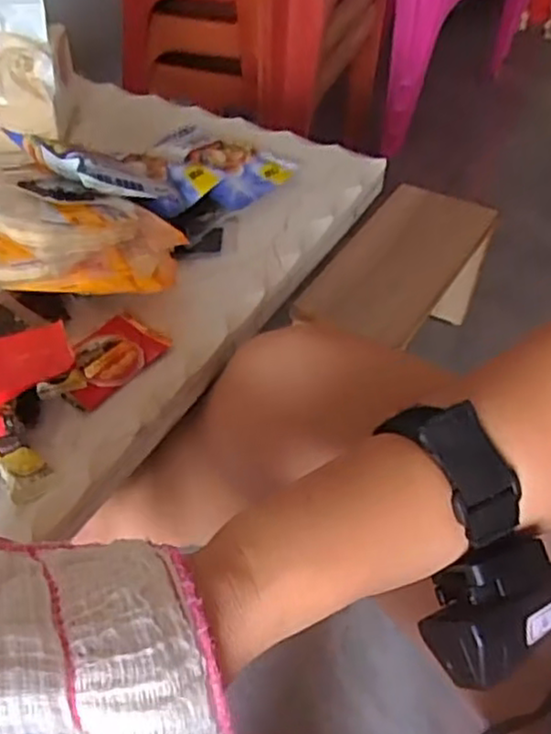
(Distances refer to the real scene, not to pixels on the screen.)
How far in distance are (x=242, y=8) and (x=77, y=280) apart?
0.712 m

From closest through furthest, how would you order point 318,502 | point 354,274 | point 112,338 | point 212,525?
1. point 318,502
2. point 112,338
3. point 212,525
4. point 354,274

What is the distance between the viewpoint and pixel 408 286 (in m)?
0.949

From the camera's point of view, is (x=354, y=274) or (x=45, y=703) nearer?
(x=45, y=703)

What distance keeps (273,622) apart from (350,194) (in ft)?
1.397

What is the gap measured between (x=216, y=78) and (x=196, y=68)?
3.2 cm

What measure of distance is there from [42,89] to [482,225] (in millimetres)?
669

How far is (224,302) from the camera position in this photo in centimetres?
50.9

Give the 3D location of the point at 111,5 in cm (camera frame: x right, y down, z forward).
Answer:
(-28.8, -59.1, 127.7)

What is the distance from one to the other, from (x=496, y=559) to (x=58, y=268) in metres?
0.300

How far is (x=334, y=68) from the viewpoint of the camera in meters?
1.183

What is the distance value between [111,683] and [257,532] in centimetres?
8.2

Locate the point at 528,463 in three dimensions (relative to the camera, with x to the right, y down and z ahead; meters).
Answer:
(0.099, 0.042, 0.291)

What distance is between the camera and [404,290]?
94.2 cm

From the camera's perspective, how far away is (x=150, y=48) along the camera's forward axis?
1.108m

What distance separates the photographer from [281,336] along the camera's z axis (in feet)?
1.410

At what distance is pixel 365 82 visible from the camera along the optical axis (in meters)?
1.441

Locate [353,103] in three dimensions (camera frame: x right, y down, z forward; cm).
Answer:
(13.2, -47.7, 146.4)

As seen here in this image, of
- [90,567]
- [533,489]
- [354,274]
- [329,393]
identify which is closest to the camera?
[90,567]

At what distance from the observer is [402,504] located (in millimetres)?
269

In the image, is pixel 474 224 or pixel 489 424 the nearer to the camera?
pixel 489 424

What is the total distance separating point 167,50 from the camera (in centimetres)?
109.7
